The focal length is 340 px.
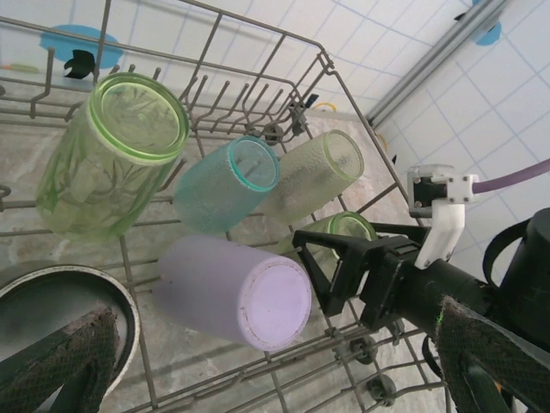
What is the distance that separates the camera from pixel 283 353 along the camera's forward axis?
1.180 ft

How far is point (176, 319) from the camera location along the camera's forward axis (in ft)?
0.937

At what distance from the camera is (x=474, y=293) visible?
21.6cm

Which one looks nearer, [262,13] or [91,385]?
[91,385]

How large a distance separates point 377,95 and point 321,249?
585 mm

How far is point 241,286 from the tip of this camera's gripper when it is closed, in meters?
0.115

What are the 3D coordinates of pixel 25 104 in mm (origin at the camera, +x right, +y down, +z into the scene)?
(-276, -115, 370)

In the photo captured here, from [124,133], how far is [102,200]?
62 millimetres

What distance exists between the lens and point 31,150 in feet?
1.134

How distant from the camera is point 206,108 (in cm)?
52.1

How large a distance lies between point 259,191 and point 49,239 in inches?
7.96

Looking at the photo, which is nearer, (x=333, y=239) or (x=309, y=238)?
(x=333, y=239)

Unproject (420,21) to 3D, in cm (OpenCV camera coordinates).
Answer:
(26.8, -34.1, 60.9)

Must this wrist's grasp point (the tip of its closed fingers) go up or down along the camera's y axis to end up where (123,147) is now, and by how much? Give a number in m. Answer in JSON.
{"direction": "up", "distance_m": 0.068}

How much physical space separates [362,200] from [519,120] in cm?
32.8

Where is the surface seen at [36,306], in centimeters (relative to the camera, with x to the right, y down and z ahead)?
(-11.9, 4.9, 16.7)

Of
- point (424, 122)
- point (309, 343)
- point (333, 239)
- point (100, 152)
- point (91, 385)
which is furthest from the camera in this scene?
point (424, 122)

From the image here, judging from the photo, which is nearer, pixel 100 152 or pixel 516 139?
pixel 100 152

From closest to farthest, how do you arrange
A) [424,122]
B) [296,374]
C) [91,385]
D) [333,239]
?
[91,385], [333,239], [296,374], [424,122]

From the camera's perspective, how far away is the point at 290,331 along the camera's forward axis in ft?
0.727

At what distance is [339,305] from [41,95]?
356 mm

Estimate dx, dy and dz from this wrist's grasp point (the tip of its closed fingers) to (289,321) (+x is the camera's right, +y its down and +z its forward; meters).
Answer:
(0.009, 0.041, 0.126)

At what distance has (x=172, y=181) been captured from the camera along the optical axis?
0.410 m

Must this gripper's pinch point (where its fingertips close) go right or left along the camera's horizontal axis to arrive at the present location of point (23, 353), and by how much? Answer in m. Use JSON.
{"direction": "left", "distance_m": 0.052}

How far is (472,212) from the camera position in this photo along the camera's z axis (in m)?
0.684

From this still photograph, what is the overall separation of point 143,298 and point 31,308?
16.4 cm

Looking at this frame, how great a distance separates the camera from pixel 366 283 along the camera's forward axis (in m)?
0.254
